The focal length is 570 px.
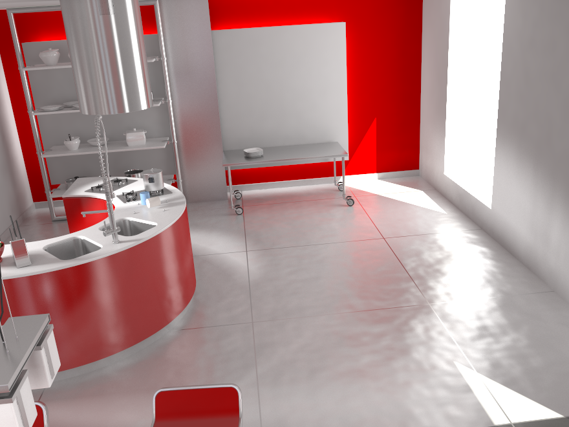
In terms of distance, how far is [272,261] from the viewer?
19.2 feet

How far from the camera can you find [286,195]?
25.8 ft

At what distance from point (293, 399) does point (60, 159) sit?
5.18 m

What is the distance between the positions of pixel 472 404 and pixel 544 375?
61cm

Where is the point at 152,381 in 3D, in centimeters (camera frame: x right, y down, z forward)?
(-94, 119, 406)

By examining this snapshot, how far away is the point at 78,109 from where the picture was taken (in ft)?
22.5

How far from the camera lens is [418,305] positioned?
4837 mm

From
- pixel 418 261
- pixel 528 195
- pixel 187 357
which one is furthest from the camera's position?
pixel 418 261

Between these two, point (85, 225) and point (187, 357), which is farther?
point (85, 225)

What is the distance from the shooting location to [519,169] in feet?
17.5

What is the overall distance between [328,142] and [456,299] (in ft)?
11.2

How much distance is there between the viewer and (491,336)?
4.33 meters

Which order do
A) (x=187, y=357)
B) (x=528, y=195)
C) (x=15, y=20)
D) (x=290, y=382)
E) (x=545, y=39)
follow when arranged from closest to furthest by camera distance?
(x=290, y=382), (x=187, y=357), (x=545, y=39), (x=528, y=195), (x=15, y=20)

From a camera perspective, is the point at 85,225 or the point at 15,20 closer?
the point at 85,225

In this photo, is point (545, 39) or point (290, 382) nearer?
point (290, 382)

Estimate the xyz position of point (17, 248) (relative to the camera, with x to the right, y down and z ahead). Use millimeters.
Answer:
(-1803, 234, 3889)

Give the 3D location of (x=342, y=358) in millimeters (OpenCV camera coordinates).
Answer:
(423, 1057, 4180)

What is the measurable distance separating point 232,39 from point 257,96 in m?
0.78

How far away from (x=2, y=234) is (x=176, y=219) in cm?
332

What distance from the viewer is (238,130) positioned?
762cm

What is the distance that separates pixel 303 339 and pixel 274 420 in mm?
944

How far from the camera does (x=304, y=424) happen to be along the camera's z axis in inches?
139

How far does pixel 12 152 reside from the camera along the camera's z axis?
24.4ft
